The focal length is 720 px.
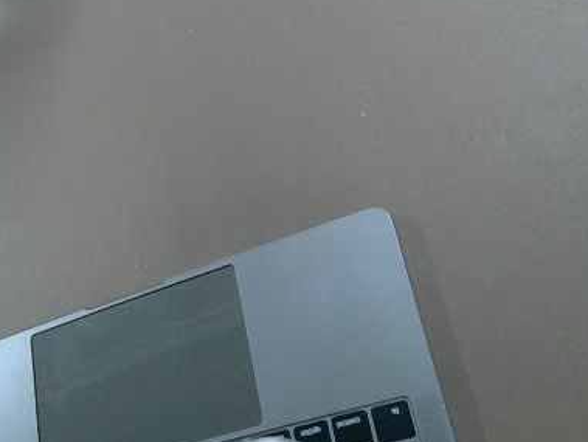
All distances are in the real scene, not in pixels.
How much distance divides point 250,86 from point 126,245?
0.381ft

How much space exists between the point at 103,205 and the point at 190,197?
6.1 cm

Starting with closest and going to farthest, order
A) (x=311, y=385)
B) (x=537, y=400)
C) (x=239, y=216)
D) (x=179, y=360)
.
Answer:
(x=537, y=400)
(x=311, y=385)
(x=179, y=360)
(x=239, y=216)

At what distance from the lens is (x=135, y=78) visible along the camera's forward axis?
0.449m

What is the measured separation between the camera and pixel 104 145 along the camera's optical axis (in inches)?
17.41

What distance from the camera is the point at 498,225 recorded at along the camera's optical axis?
13.23 inches

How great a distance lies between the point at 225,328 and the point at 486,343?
0.126m

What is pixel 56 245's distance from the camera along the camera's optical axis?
0.432 m

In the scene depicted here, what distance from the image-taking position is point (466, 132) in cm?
35.7

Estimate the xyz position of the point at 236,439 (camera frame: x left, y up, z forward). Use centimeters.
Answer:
(2.8, -10.6, 34.0)

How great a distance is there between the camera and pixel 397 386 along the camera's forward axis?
12.62 inches

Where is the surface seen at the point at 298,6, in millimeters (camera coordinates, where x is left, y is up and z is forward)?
(-2, 121, 418)

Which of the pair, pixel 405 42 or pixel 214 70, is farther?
pixel 214 70

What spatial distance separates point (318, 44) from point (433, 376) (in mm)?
193

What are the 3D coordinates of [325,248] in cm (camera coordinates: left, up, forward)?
(-1.5, -1.4, 35.5)

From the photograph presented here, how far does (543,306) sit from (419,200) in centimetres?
7.6

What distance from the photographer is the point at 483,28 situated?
0.371m

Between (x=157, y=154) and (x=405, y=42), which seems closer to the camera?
(x=405, y=42)

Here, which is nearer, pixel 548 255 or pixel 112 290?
pixel 548 255

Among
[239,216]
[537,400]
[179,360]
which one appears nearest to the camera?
[537,400]

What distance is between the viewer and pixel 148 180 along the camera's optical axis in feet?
1.381

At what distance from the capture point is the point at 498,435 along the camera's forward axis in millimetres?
307

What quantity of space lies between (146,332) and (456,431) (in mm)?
167
